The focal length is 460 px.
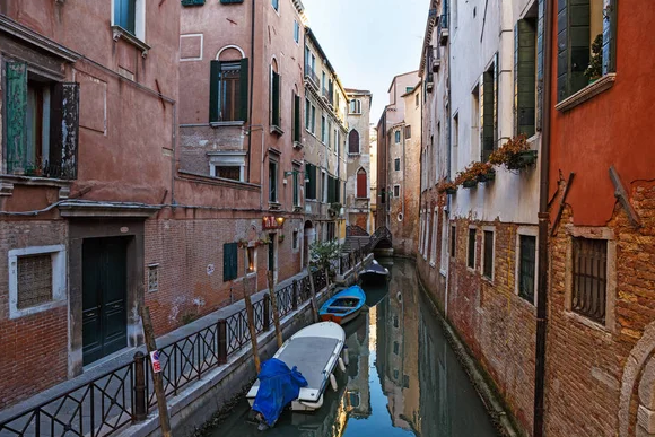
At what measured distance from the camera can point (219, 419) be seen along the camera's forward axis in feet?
22.7

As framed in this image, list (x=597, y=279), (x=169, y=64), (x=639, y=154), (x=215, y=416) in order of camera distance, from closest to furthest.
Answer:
(x=639, y=154), (x=597, y=279), (x=215, y=416), (x=169, y=64)

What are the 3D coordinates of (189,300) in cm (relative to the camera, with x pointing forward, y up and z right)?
(967, -174, -292)

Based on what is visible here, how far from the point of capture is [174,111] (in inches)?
352

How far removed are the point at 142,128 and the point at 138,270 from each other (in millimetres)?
2494

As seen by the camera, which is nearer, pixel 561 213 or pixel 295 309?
pixel 561 213

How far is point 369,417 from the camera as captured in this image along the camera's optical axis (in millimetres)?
8534

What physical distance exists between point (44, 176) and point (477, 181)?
22.0 feet

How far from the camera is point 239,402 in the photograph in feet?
25.1

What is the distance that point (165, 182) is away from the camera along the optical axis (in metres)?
8.72

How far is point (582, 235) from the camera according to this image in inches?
173

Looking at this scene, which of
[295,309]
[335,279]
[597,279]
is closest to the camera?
[597,279]

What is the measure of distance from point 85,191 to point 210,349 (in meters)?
3.00

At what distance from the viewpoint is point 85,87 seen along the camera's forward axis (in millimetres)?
6585

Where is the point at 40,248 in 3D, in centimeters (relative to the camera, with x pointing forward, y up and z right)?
(579, -39, -364)

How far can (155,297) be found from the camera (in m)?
8.47

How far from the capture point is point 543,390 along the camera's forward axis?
17.1ft

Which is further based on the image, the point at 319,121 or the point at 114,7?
the point at 319,121

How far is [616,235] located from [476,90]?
21.5 ft

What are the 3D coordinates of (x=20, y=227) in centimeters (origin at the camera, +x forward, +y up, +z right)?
(549, -11, -368)

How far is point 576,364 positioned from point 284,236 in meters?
12.2

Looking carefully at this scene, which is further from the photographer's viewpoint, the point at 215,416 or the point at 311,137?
the point at 311,137

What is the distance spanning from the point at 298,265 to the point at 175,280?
9.53 m
